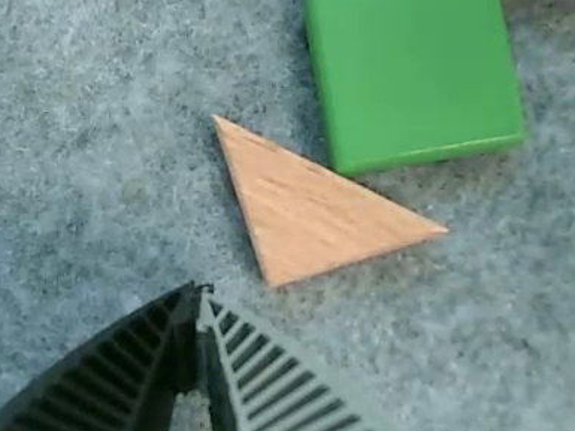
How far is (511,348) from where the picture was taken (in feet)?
0.446

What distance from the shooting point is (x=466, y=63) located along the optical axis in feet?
0.426

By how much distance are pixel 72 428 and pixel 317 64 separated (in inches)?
3.08

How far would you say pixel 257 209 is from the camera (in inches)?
5.00

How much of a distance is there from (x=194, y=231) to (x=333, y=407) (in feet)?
0.175

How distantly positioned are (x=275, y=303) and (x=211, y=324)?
0.91 inches

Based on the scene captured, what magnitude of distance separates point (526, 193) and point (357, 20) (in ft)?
0.155

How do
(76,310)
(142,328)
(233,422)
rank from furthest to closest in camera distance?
(76,310), (142,328), (233,422)

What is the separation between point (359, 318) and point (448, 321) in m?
0.017

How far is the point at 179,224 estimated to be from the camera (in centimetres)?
13.4

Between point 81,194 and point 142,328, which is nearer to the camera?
point 142,328

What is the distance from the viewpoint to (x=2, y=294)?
13.2 cm

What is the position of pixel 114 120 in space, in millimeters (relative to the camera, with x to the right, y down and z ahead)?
(-35, -20, 135)

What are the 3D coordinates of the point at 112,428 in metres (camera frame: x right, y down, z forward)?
(-0.024, 0.029, 0.090)

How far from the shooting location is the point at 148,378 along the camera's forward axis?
0.100m

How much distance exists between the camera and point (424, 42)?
129 mm

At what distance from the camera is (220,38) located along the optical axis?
13.6cm

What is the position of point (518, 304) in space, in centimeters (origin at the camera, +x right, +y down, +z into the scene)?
(4.4, 1.7, 13.7)

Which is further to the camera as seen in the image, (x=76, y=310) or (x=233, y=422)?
(x=76, y=310)

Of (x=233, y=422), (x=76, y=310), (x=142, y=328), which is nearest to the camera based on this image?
(x=233, y=422)

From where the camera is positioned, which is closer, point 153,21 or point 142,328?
point 142,328

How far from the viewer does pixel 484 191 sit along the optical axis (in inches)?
5.41

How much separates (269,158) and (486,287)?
49 mm
